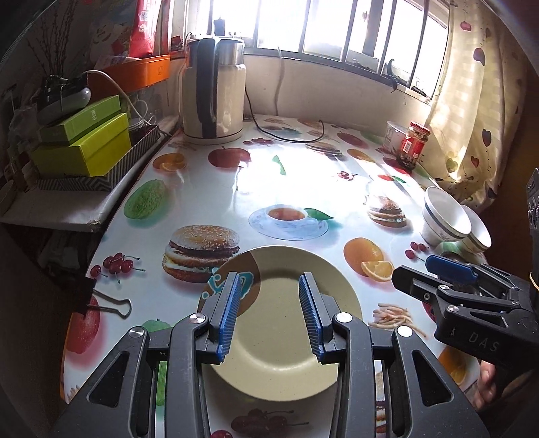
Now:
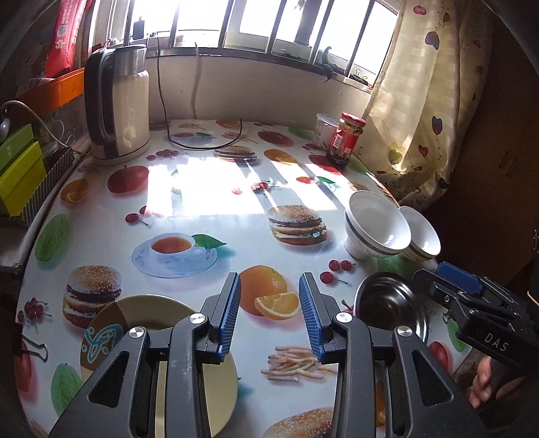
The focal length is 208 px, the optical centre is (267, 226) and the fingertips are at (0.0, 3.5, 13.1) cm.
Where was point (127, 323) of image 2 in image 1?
[259, 271]
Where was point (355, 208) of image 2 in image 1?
[431, 199]
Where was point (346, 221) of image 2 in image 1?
[425, 210]
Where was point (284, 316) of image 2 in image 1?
[383, 279]
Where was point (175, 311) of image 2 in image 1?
[310, 261]
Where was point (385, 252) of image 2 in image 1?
[456, 235]
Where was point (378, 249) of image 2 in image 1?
[451, 232]
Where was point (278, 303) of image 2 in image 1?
[378, 268]
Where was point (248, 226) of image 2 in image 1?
[347, 207]
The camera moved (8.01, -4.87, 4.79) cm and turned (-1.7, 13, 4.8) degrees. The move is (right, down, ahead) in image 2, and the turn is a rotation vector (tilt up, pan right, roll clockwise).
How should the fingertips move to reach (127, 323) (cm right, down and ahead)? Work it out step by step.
Same point in image 1: (259, 271)
Lens distortion: too large to triangulate
Estimated depth ~ 14.2 cm
Right of the camera ~ -12.9 cm
Down from the camera ~ 8.9 cm
Offset = (right, down, depth) - fingertips = (-12.9, 8.9, 14.2) - (0.0, 3.5, 13.1) = (-12.9, 5.4, 1.1) cm
Between the fingers? no
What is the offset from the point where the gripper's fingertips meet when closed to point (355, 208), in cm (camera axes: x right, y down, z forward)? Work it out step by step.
Same point in image 1: (431, 199)
Lens distortion: too large to triangulate
Estimated depth ~ 28.1 cm
Right of the camera ~ 12.8 cm
Down from the camera ~ -2.6 cm
Offset = (right, down, depth) - fingertips = (12.8, -2.6, 28.1) - (0.0, 3.5, 13.1) = (12.8, -6.1, 15.0) cm
Between the fingers? no
